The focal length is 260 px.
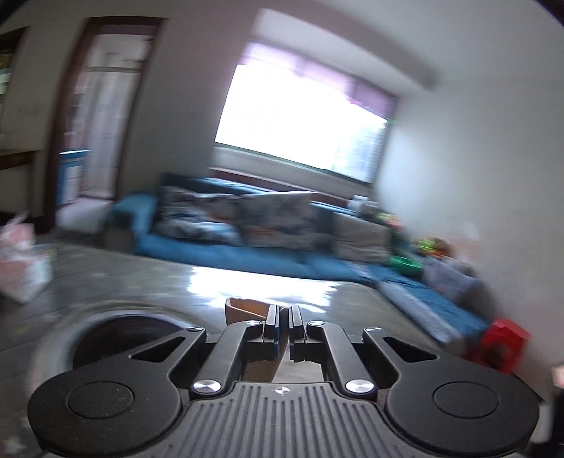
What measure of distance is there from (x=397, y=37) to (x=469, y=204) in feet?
6.004

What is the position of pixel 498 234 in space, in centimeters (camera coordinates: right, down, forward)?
(175.4, -10.7, 160.6)

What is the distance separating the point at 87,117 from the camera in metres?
2.943

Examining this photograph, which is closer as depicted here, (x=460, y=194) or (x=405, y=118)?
(x=460, y=194)

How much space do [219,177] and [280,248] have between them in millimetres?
943

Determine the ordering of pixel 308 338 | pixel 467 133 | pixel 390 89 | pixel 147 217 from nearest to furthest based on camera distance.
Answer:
pixel 308 338
pixel 147 217
pixel 467 133
pixel 390 89

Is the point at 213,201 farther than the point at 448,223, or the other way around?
the point at 448,223

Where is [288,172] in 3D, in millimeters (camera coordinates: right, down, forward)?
(57, -847, 2873)

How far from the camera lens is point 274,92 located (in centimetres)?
260.6

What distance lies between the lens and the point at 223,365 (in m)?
0.073

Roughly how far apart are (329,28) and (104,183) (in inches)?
152.48

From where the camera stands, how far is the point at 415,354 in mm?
79

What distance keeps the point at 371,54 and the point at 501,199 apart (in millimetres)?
1878

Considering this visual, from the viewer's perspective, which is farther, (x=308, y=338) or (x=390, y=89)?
(x=390, y=89)

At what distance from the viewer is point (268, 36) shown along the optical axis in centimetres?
221.2

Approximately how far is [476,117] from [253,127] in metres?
2.386

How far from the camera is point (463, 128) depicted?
1.931 meters

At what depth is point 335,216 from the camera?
2354 millimetres

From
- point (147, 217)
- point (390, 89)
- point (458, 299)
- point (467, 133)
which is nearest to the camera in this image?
point (147, 217)

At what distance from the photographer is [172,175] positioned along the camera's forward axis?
6.140ft

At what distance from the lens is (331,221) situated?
7.743 ft

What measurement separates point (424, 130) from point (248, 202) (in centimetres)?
216.2

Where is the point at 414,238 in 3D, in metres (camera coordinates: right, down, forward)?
(1.378, -0.094, 2.532)
